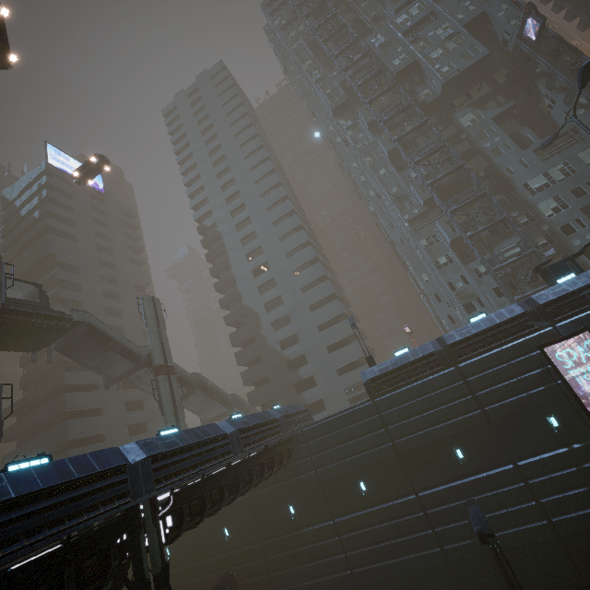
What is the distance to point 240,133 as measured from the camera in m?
53.9

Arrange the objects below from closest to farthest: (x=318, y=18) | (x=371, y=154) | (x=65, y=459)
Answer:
(x=65, y=459) → (x=371, y=154) → (x=318, y=18)

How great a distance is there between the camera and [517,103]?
39.7m

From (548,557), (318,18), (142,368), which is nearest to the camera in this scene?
(548,557)

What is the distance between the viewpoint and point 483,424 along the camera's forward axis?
18.1m

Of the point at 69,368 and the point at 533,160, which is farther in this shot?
the point at 69,368

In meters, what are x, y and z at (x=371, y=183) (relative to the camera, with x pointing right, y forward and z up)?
(11.34, 43.97, 16.56)

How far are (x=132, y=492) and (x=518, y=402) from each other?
67.0 ft

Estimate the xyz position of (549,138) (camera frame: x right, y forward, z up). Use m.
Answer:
(22.18, 25.67, 13.60)

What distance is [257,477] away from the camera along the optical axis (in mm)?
17531

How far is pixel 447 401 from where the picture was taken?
62.7ft

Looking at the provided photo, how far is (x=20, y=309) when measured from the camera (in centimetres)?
2242

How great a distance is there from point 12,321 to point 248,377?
84.9ft

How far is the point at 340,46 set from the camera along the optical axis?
45625mm

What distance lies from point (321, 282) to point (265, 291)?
8351 mm

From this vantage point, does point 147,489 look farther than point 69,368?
No

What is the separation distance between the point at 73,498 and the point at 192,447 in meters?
5.11

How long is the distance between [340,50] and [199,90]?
103ft

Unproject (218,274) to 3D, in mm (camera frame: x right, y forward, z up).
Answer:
(-12615, 48344, 3399)

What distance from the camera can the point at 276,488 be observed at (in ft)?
72.5

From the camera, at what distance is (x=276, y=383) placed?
129ft

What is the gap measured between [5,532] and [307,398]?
32011mm

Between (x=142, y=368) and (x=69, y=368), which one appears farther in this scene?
(x=69, y=368)
